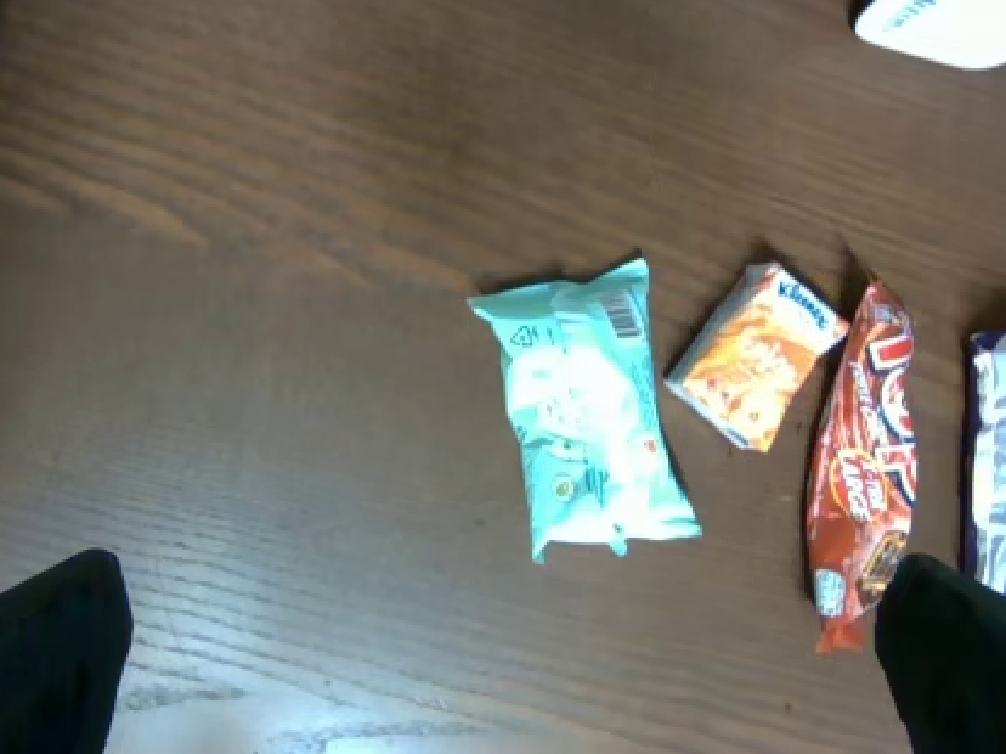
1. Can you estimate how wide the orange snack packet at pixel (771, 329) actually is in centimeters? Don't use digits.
Five centimetres
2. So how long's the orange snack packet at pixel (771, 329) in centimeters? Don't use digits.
Seven centimetres
